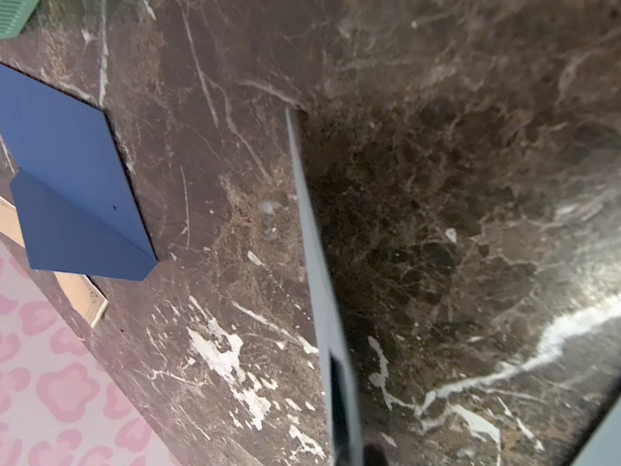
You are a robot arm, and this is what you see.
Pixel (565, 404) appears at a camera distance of 134 millimetres.
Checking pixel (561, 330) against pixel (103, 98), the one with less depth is pixel (561, 330).
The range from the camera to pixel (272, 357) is 275 millimetres.
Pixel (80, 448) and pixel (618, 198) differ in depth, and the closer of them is pixel (618, 198).
